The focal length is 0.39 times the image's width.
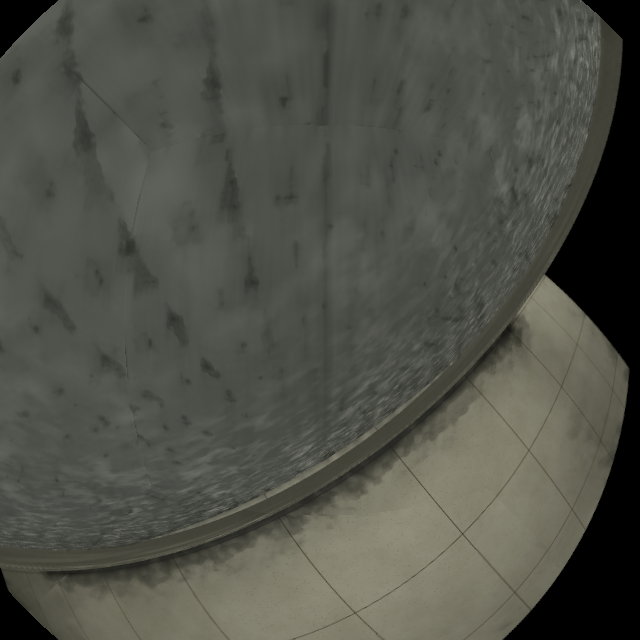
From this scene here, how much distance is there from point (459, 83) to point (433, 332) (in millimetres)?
418

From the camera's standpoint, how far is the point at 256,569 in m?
0.639

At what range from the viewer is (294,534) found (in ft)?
2.485

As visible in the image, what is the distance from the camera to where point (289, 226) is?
11.8 centimetres

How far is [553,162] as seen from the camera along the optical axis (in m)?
0.291

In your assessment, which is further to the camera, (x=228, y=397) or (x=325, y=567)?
(x=325, y=567)

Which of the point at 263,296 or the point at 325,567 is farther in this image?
the point at 325,567

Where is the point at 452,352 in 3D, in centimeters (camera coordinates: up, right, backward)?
(-13.2, 53.8, -90.9)

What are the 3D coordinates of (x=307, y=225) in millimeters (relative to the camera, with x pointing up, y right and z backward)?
(49, -7, -124)

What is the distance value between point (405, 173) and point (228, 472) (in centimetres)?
47.2

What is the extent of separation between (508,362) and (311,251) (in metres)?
1.629

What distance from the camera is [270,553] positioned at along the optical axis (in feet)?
2.281

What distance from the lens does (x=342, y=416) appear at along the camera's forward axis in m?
0.485

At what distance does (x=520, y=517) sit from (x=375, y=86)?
1.573 m

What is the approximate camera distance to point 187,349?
0.133m

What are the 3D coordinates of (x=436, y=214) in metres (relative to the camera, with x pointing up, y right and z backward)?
(0.090, 0.099, -0.183)

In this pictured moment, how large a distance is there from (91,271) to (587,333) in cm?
280.9

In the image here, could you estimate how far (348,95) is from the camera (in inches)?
3.14

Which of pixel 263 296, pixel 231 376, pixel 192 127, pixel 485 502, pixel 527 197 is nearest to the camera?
pixel 192 127

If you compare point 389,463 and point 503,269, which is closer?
point 503,269

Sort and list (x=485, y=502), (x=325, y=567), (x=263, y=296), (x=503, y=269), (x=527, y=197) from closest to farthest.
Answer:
1. (x=263, y=296)
2. (x=527, y=197)
3. (x=503, y=269)
4. (x=325, y=567)
5. (x=485, y=502)

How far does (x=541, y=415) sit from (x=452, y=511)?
31.71 inches

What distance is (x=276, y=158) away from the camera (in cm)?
8.9
